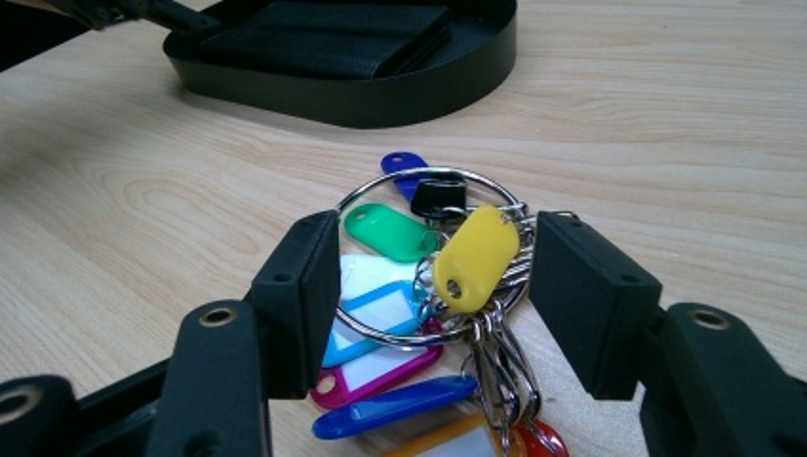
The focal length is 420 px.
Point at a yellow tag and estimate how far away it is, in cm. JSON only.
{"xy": [472, 261], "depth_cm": 13.3}
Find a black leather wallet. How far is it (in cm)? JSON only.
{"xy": [307, 39], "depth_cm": 29.9}
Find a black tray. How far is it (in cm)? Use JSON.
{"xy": [413, 98], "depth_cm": 22.3}
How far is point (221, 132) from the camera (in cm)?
27.2
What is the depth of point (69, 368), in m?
0.162
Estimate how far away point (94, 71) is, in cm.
40.4
